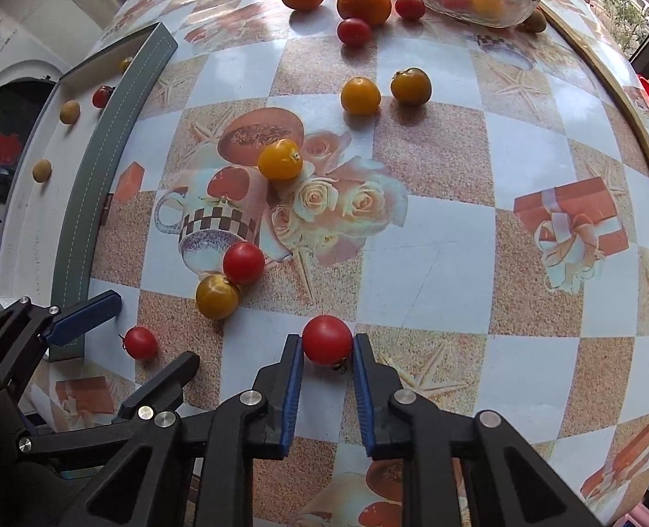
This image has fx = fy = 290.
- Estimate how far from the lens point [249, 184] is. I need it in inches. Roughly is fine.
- Its depth is about 6in.
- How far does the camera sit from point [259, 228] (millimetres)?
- Roughly 142mm.
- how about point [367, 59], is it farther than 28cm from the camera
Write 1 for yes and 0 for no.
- 0
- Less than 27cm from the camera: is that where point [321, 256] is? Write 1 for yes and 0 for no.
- 1
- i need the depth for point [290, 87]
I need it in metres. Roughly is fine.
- Roughly 0.15m from the viewpoint.
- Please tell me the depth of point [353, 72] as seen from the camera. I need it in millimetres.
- Looks like 148mm.
